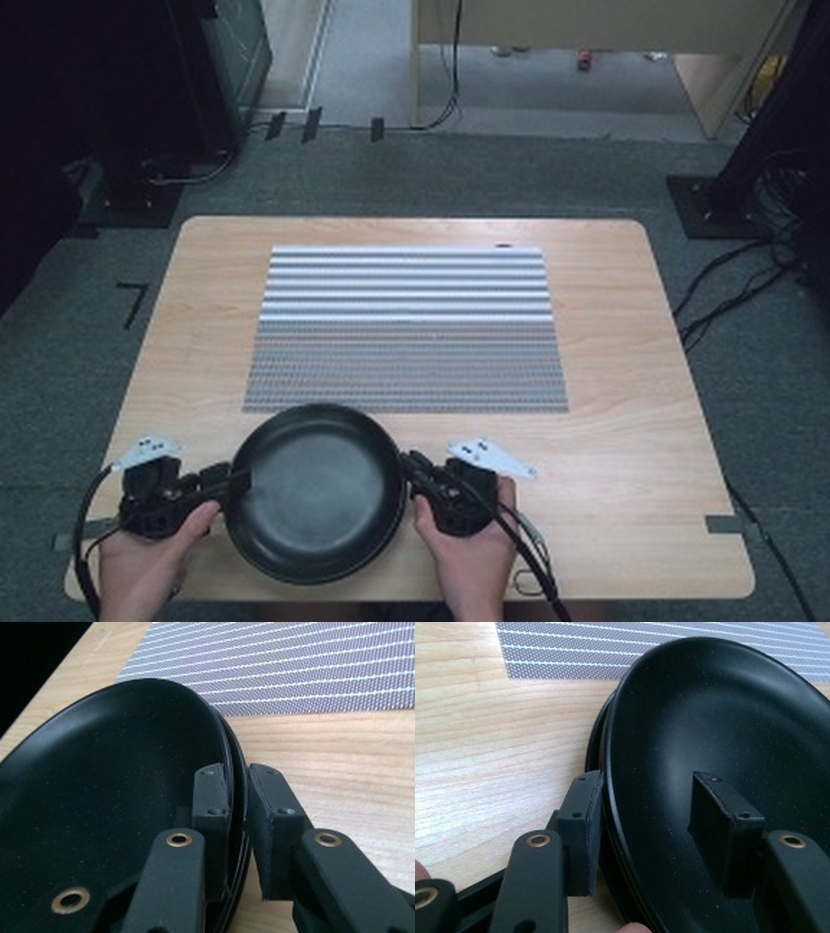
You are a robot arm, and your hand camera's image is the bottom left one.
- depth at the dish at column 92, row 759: 22.1 centimetres
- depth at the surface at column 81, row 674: 39.1 centimetres
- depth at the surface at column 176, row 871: 6.1 centimetres
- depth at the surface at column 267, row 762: 18.1 centimetres
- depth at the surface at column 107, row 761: 21.5 centimetres
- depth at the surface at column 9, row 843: 21.7 centimetres
